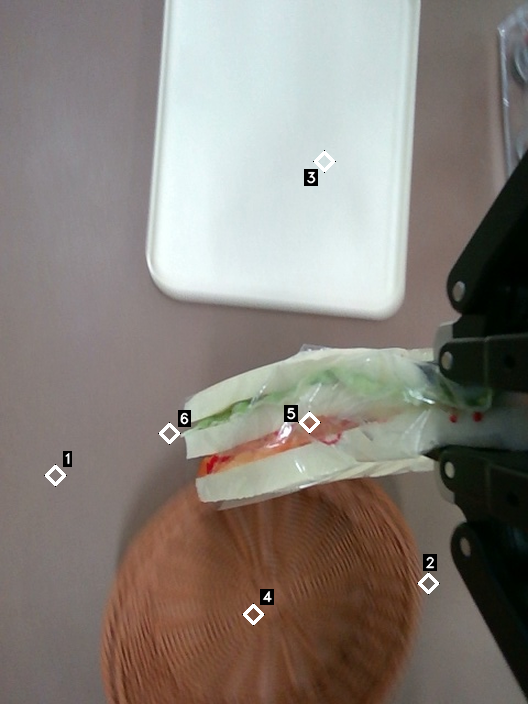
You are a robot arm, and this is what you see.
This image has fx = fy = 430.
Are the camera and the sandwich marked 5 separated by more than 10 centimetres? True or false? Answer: true
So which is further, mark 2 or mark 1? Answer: mark 2
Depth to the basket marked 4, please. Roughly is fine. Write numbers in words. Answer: forty-one centimetres
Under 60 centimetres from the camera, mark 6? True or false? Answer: true
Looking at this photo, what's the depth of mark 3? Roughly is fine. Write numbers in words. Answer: forty-four centimetres
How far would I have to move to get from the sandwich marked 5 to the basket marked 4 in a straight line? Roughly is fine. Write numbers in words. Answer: thirty-seven centimetres
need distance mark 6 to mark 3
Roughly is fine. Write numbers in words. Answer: thirty-one centimetres
